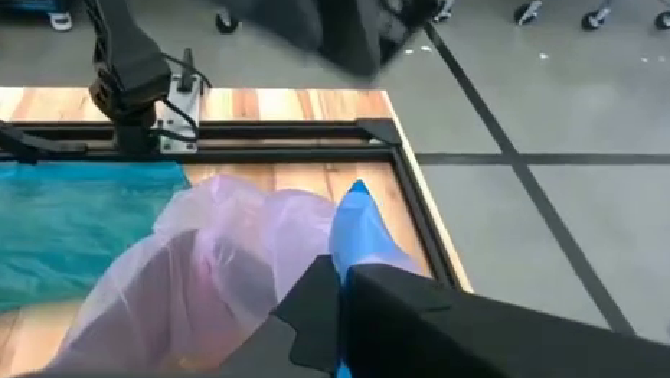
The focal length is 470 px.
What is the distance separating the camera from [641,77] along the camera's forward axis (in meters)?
2.73

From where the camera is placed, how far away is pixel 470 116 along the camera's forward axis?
2235 millimetres

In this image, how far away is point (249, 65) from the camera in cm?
220.9

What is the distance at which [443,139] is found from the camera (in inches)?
81.88

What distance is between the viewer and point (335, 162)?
68.8 cm

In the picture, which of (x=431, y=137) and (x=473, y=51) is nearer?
(x=431, y=137)

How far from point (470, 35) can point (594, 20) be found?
2.844 feet

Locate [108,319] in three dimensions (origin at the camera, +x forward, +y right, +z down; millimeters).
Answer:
(233, -119, 68)

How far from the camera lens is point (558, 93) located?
8.183 feet

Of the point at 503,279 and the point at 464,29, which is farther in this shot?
the point at 464,29

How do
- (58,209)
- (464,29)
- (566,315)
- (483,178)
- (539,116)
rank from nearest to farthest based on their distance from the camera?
(58,209)
(566,315)
(483,178)
(539,116)
(464,29)

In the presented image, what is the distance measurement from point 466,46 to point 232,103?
7.409 feet

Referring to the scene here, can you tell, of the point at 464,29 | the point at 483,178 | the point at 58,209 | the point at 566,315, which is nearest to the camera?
the point at 58,209

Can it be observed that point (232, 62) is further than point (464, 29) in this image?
No

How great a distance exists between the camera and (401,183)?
2.195 ft

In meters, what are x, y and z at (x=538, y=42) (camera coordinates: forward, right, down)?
(2.870, 1.193, -0.866)

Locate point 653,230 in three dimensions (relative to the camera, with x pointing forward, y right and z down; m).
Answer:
(1.873, 1.201, 0.156)

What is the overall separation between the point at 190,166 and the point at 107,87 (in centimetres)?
15.3

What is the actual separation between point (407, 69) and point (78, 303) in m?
2.21

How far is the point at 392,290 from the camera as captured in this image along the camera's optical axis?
7.4 cm

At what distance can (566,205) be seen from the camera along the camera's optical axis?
189.9 cm

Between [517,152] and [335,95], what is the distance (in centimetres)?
150.8

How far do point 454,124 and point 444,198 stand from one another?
496 millimetres
